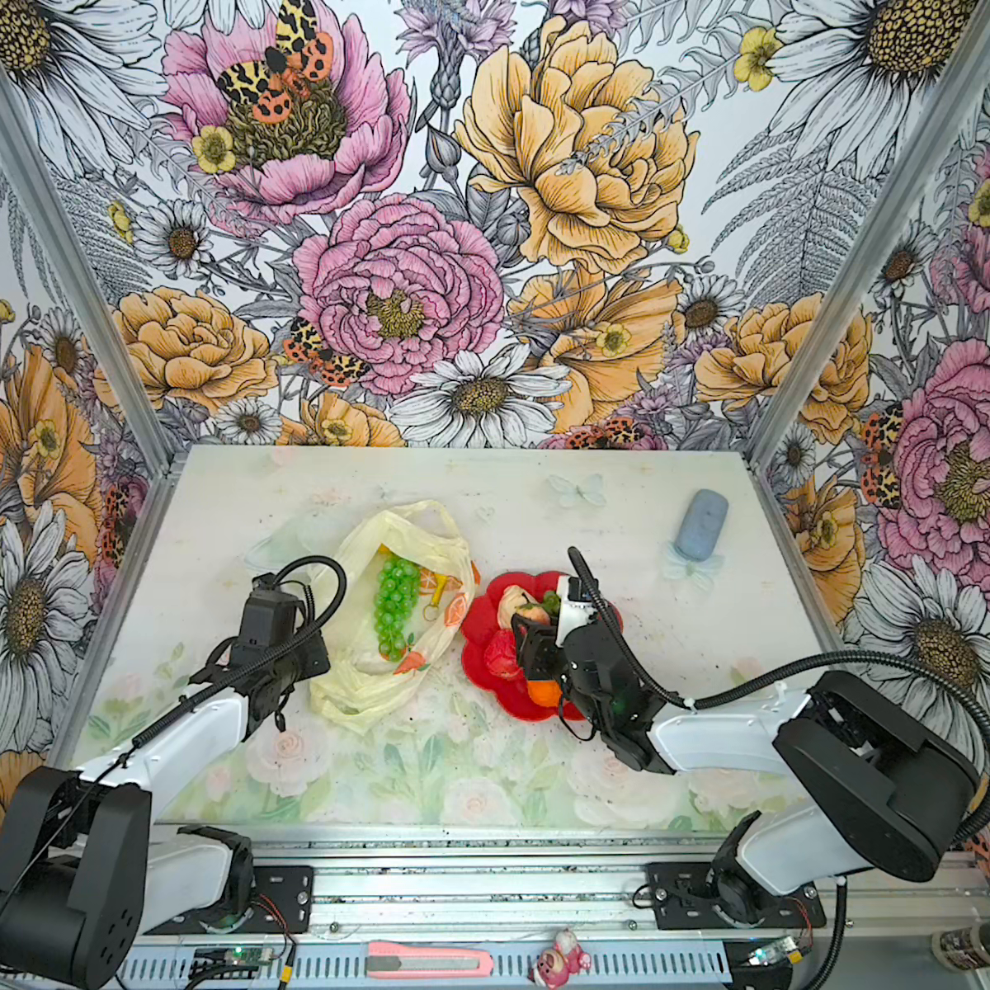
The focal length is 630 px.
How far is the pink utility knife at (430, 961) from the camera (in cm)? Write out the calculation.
Opposite edges: (364, 961), (495, 961)
Physical size ≈ 14.8 cm
Size in the image = 495 - 364 = 131 px
Distance from the camera = focal length · physical size / size in the image = 630 · 14.8 / 131 = 71.2 cm
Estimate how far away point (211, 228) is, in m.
0.931
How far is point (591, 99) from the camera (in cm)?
81.4
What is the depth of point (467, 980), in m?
0.708
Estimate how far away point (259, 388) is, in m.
1.154
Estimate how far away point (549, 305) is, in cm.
102.9
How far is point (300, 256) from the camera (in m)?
0.967
